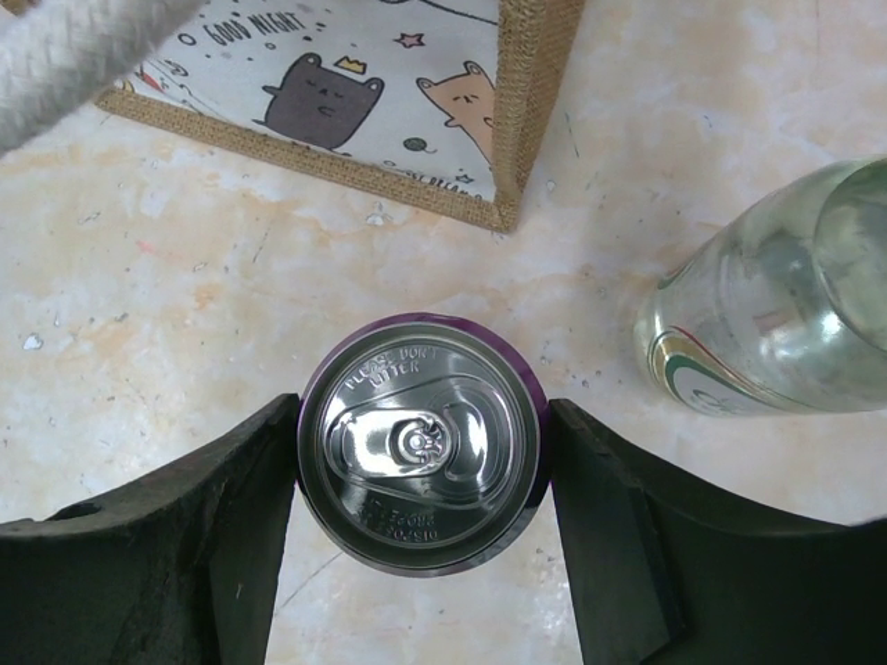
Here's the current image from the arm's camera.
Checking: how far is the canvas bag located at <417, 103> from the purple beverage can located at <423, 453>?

Between the canvas bag located at <417, 103> and the purple beverage can located at <423, 453>, the distance is 0.13 m.

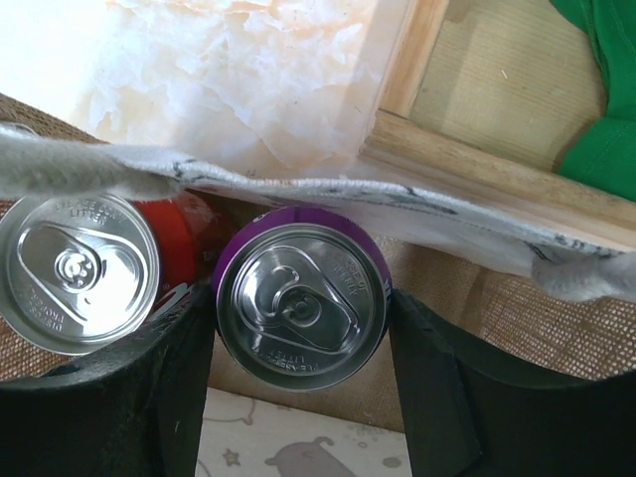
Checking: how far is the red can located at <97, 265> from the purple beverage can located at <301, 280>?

Between the red can located at <97, 265> and the purple beverage can located at <301, 280>, the distance is 0.06 m.

